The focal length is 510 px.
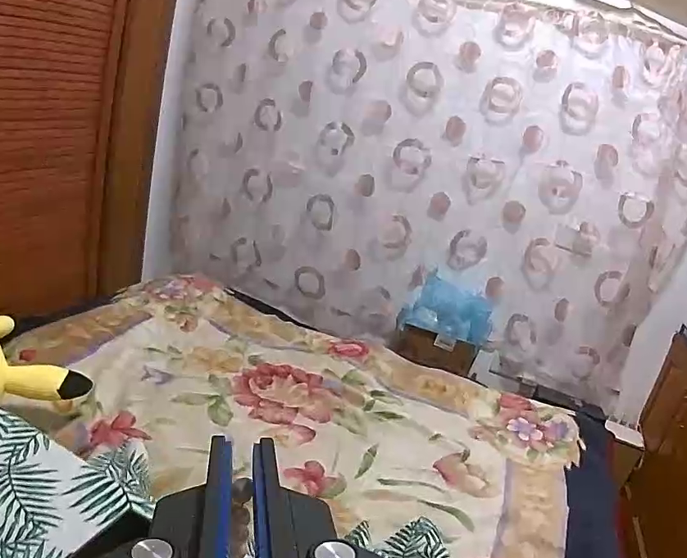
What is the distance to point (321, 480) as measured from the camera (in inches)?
36.22

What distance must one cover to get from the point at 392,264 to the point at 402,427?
1065 mm

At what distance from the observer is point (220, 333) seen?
1408 millimetres

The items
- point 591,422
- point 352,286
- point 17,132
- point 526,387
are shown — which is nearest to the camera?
point 17,132

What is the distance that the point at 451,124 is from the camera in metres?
1.958

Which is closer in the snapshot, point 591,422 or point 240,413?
point 240,413

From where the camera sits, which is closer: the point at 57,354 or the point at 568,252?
the point at 57,354

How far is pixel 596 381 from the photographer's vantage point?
1930 millimetres

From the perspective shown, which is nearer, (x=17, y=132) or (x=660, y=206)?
(x=17, y=132)

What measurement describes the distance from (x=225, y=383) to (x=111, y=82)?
895mm

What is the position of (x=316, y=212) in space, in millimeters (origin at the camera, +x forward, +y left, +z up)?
(2189, 111, 288)

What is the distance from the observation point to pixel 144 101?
2107mm

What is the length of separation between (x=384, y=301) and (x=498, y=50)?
3.848ft

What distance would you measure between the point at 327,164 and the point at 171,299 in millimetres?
978

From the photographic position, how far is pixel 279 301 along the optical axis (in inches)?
91.57

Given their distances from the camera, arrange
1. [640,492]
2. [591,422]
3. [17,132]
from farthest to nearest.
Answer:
[640,492] > [591,422] > [17,132]

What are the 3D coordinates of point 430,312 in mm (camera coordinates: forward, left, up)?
(2052, -360, -132)

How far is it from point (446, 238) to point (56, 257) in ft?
4.851

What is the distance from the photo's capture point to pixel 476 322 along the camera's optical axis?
195.4 centimetres

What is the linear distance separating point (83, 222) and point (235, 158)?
1045mm

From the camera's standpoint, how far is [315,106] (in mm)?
2088

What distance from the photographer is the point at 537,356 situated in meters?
1.998

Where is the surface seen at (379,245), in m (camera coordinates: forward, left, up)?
(2.149, -0.153, 0.143)
